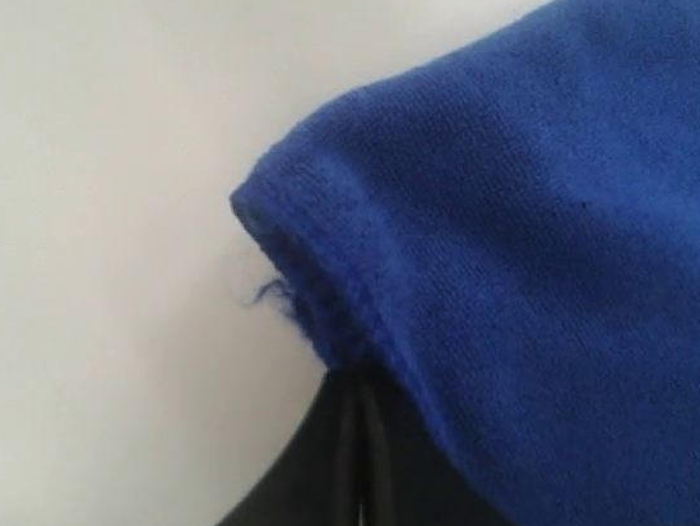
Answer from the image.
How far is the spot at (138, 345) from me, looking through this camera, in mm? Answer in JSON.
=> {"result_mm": 136}
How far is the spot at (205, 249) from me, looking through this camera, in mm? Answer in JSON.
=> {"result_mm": 142}
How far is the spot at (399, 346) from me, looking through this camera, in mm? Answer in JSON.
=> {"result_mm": 121}
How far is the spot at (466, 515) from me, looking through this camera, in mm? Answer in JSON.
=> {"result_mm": 72}
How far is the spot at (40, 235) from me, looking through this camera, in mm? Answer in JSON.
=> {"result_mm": 138}
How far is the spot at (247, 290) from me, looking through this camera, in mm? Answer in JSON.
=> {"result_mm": 142}
